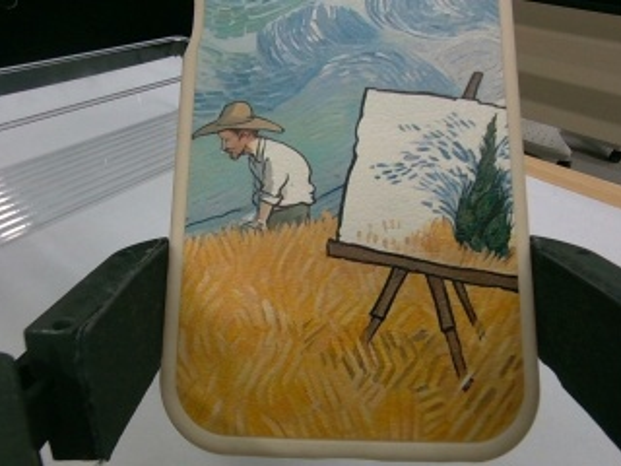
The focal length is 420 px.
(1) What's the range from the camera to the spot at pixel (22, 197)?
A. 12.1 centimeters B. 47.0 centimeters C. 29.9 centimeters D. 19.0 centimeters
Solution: C
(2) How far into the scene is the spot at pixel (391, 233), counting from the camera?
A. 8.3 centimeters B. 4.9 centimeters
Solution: A
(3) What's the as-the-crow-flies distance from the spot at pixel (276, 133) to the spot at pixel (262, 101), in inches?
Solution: 0.3 inches
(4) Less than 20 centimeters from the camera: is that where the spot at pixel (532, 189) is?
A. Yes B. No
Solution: B
